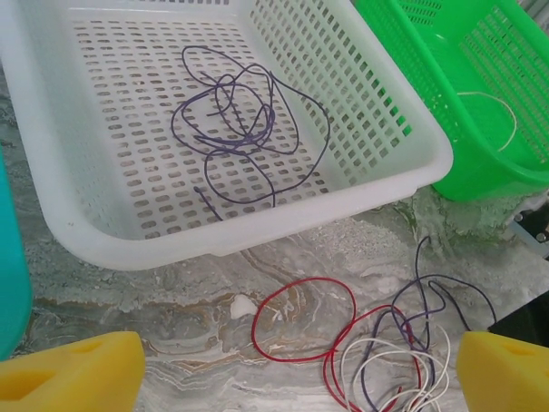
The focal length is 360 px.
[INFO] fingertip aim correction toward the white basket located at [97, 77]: left: 18.0 centimeters; up: 4.9 centimeters
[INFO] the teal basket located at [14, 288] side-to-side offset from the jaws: left: 10.6 centimeters
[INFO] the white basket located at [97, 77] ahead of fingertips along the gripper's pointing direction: 26.7 centimeters
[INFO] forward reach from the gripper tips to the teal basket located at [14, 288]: 3.7 centimeters
